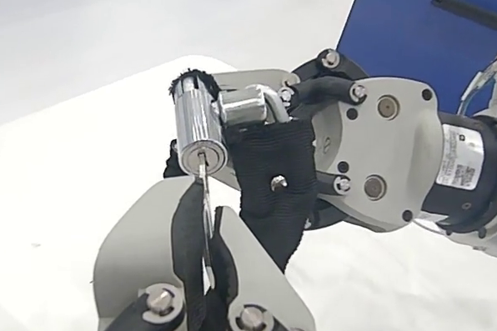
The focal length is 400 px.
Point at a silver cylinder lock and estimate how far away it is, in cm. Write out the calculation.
Location: (197, 122)
Opposite edges: (176, 125), (221, 120)
Size in pixels = sqrt((221 - 176)^2 + (125 - 120)^2) = 45 px
Actual size: about 1.7 cm
Depth = focal length * actual size / size in pixels = 400 * 1.7 / 45 = 15.1 cm
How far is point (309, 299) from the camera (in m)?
0.374
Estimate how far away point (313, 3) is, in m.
3.043
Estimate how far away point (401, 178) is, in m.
0.191
